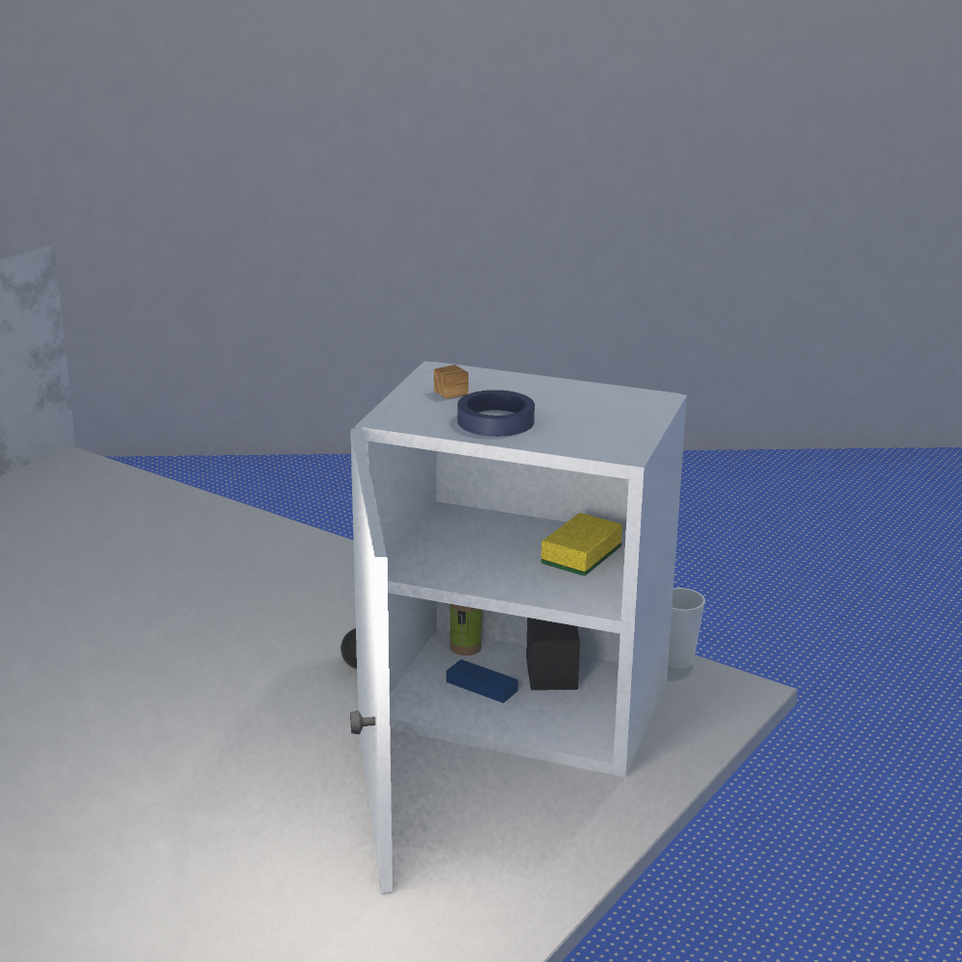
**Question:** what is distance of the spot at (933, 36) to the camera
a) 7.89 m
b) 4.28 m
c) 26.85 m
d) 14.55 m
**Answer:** b

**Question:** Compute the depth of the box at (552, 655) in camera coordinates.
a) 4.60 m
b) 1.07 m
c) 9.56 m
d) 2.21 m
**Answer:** d

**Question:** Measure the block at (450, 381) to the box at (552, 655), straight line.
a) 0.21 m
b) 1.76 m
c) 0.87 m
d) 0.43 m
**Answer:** d

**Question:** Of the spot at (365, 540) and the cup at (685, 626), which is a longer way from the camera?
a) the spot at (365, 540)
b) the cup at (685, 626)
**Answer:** b

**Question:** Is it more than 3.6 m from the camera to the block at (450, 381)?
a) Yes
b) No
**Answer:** b

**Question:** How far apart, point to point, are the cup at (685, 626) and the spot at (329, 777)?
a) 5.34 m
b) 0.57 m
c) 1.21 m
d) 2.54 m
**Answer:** b

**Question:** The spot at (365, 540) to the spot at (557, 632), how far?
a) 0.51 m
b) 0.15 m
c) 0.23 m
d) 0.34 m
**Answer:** a

